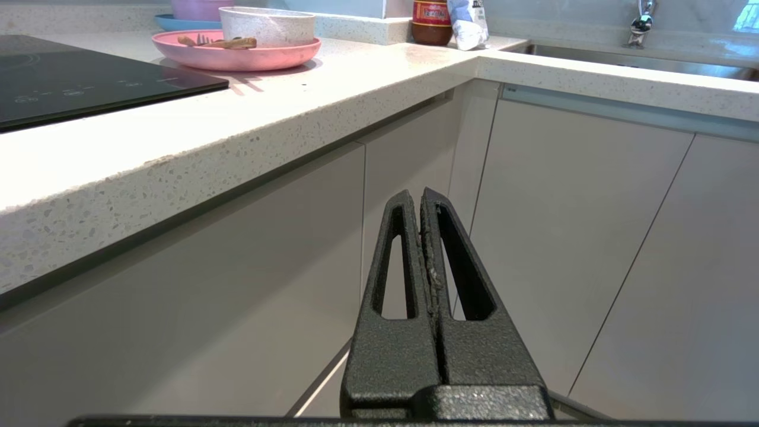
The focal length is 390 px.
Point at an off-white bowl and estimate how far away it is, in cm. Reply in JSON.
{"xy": [280, 28], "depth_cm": 43.7}
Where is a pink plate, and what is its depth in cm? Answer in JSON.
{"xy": [209, 58], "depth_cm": 41.6}
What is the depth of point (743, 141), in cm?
56.7
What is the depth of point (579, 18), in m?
1.053
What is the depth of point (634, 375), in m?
0.830
